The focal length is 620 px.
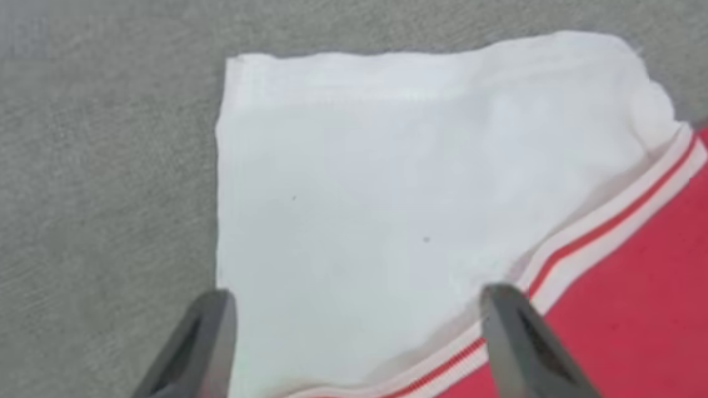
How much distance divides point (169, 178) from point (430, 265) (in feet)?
0.34

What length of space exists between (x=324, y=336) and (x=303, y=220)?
0.137ft

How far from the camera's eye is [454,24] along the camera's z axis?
0.24 meters

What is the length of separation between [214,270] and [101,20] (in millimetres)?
117

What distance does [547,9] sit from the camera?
244 millimetres

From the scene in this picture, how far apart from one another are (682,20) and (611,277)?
0.369 ft

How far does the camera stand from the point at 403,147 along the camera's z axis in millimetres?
225

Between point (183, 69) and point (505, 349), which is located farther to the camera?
point (183, 69)

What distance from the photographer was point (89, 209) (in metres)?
0.23

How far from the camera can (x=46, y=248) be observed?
23.1 centimetres

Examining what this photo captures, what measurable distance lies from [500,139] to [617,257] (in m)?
0.06

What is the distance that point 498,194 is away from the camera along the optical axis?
218mm

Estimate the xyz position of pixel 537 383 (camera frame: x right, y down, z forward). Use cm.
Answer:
(2.4, 2.5, 8.0)

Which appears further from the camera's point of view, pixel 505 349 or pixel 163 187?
pixel 163 187

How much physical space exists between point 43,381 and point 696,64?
271mm

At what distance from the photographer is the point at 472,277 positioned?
0.700 feet

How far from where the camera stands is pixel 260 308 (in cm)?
21.7

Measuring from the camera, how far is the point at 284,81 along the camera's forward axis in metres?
0.24

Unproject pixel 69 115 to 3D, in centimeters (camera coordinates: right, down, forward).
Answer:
(-11.3, -3.3, 24.4)

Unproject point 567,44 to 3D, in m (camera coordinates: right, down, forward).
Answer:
(0.082, -0.060, 0.235)

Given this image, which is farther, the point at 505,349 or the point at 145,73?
the point at 145,73
